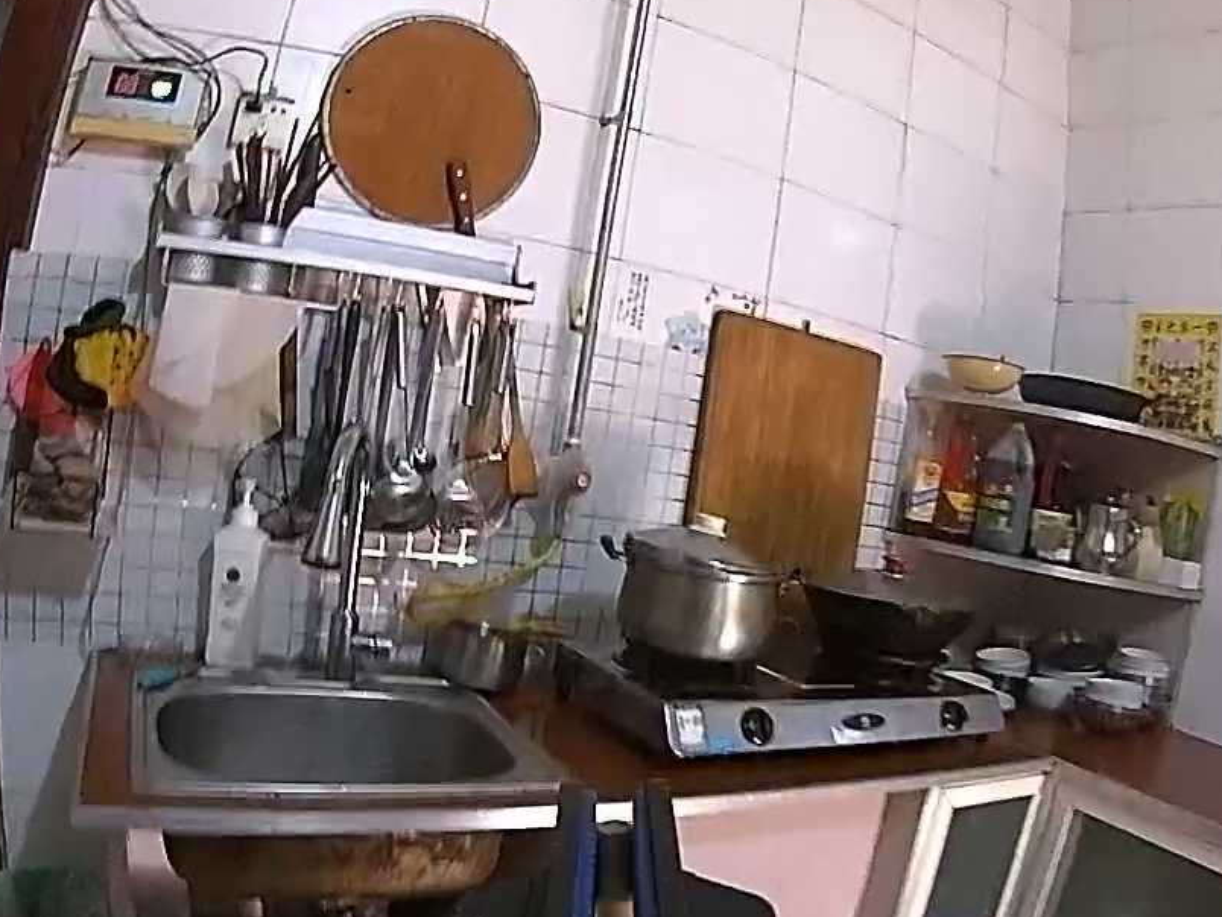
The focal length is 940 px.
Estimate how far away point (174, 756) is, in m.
0.99
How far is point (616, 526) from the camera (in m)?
1.68
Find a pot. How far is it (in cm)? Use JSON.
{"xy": [699, 596], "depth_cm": 134.7}
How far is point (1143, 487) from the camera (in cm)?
189.6
